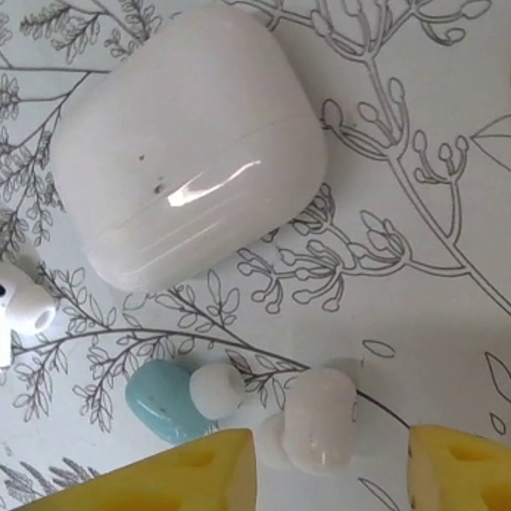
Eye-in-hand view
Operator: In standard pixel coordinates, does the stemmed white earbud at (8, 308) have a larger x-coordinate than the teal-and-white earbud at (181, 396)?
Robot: No.
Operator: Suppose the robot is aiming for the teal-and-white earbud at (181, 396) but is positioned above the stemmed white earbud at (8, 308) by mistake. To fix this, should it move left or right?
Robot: Right.
